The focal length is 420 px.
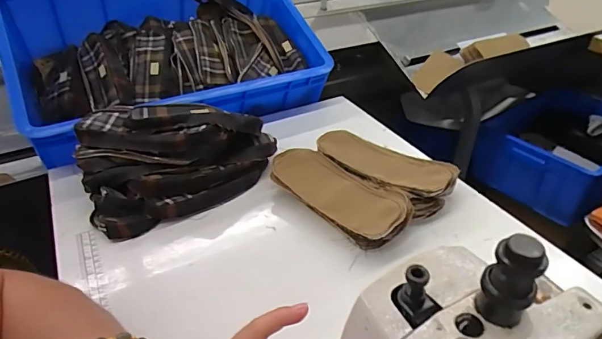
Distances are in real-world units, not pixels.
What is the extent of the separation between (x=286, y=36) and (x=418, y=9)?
1.921 feet

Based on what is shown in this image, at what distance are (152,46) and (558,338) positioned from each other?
0.77 m

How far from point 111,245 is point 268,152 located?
0.24 metres

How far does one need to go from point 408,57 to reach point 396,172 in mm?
607

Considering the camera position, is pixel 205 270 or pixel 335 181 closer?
pixel 205 270

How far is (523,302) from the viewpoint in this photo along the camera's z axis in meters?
0.16

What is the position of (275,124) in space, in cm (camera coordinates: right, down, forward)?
(-4.6, -8.1, 74.7)

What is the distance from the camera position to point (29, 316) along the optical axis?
0.34m

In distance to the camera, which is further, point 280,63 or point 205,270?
point 280,63

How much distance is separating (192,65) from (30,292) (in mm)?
500

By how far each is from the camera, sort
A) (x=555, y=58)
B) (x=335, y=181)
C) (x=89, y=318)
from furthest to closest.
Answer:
1. (x=555, y=58)
2. (x=335, y=181)
3. (x=89, y=318)

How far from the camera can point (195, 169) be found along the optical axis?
55.7cm

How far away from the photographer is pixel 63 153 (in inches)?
24.23

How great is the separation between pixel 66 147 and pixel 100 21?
1.095 feet

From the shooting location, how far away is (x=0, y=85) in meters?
0.79

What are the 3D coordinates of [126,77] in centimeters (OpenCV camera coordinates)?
(-31.2, -16.5, 74.7)

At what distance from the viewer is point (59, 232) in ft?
1.71

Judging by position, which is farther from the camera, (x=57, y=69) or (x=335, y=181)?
(x=57, y=69)

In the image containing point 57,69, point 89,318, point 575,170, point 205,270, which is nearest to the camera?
point 89,318

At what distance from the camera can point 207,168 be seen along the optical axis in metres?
0.56

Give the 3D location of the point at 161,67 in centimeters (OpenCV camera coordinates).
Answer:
(-25.6, -18.6, 76.5)

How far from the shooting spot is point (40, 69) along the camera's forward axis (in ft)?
2.56

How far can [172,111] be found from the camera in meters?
0.58
